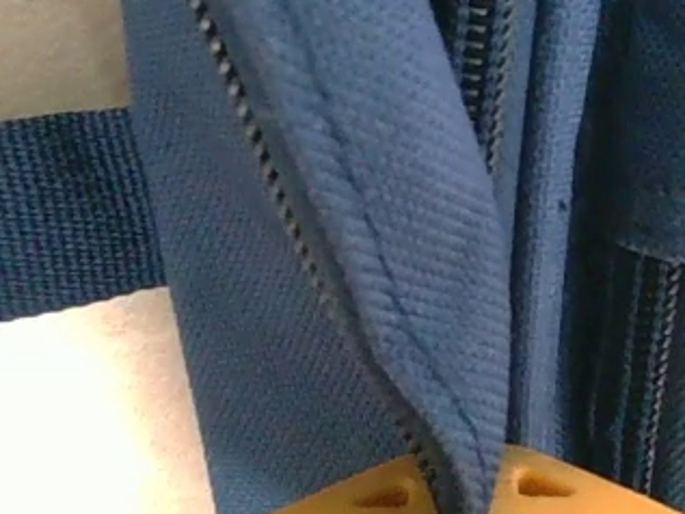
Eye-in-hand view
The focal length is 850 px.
Input: I'm trying to figure out if the open zipper seen at x=482, y=33 or the spot at x=277, y=422 is closer to the camera. Which? Tell me briefly.
Output: It looks like the open zipper seen at x=482, y=33 is nearer.
Input: ok so the spot at x=396, y=314 and the spot at x=215, y=139, which one is further away from the camera in this shot
Tell me briefly.
Output: The spot at x=215, y=139, by depth.
Input: Distance from camera to the spot at x=532, y=1: does it exceed 10 cm? Return a boolean.
Output: false
Input: Estimate the camera's range to the spot at x=411, y=59. (Unit: cm) Tell me briefly.
Output: Estimated at 6.5 cm.
Input: What is the distance between the camera and the spot at x=420, y=141 in cm? Tell me briefly.
Output: About 6.6 cm from the camera.
